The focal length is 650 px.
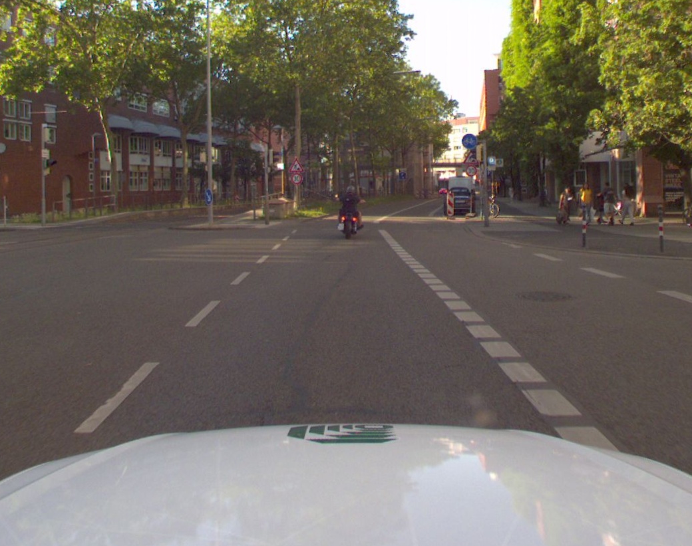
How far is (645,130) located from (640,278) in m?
13.2

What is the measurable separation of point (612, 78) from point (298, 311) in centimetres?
1925

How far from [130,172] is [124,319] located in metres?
63.9

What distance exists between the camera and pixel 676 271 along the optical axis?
11.2 metres

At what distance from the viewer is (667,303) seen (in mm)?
7971

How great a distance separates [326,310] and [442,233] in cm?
1381

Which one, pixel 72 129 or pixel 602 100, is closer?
pixel 602 100

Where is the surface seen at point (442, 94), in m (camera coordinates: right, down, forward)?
(11.68, -21.62, 77.08)

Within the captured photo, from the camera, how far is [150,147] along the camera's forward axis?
70.8m

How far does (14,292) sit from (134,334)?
3921 millimetres

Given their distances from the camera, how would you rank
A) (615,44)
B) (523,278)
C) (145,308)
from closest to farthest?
1. (145,308)
2. (523,278)
3. (615,44)

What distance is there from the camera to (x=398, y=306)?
26.4ft

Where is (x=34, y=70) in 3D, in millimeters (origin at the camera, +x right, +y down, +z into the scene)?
(-16267, -10409, 32093)

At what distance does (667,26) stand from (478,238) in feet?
33.8

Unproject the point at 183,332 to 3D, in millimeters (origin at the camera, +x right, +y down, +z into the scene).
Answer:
(-1698, 578, 6812)

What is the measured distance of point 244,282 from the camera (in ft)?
33.4

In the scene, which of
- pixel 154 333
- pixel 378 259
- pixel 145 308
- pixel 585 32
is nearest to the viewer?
pixel 154 333

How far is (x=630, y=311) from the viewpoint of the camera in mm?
7500

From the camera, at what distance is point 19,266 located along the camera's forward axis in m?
12.6

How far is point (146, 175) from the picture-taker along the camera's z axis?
70.6 m

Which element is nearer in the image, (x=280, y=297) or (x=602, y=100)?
(x=280, y=297)

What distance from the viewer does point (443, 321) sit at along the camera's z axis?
710 cm

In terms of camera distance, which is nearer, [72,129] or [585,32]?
[585,32]
